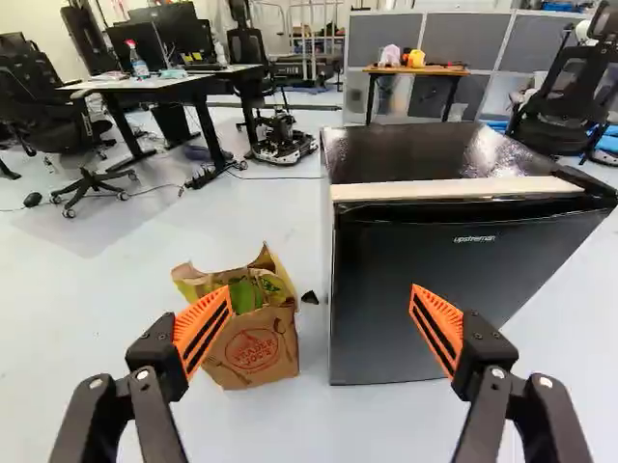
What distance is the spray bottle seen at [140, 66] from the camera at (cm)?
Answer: About 148.0cm.
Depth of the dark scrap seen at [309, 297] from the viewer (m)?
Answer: About 1.126m.
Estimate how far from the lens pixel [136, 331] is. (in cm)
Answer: About 101.4cm.
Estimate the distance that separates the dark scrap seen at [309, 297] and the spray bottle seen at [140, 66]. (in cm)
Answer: About 185.8cm.
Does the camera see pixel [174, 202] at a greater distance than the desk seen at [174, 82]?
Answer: Yes.
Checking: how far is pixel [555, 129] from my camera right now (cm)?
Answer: About 144.1cm.
